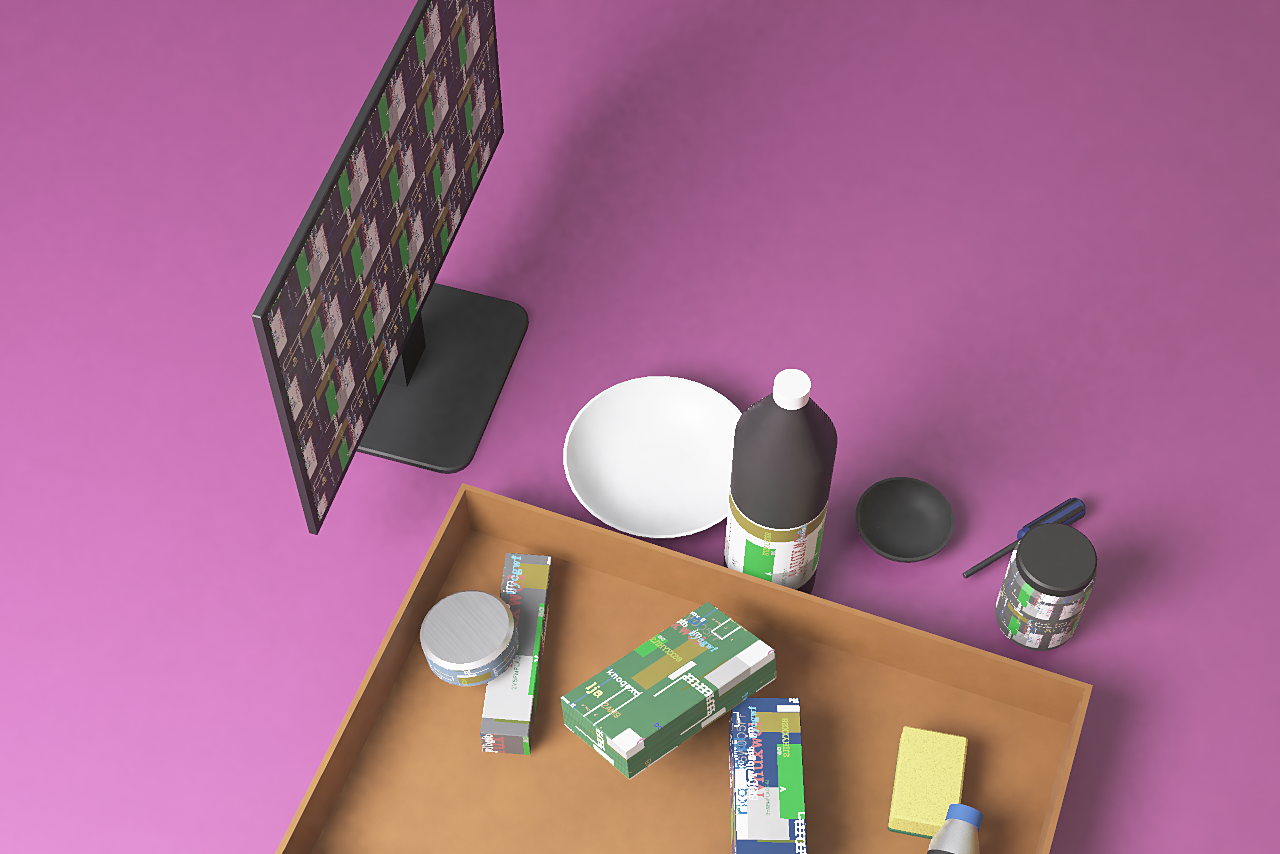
Question: In terms of depth, which comes first from the camera: the sponge located at (926, 781) or point (236, 159)?
Answer: the sponge located at (926, 781)

Question: In terms of depth, which comes first from the camera: point (459, 839) or point (241, 418)?
Answer: point (459, 839)

Question: How far are point (496, 362) and point (288, 417) from each other?
Answer: 0.40 m

Question: Distance of the monitor located at (389, 269) from the lens?
Answer: 1.73 m

Question: If I'm looking through this camera, how far away is the bowl located at (653, 456)?
Answer: 1.87 m

Question: How far from the camera would you say the box located at (524, 671) is?
Answer: 1.69 m

Question: Which is closer to where the photo was taken from, point (288, 417) or point (496, 362)?
Answer: point (288, 417)

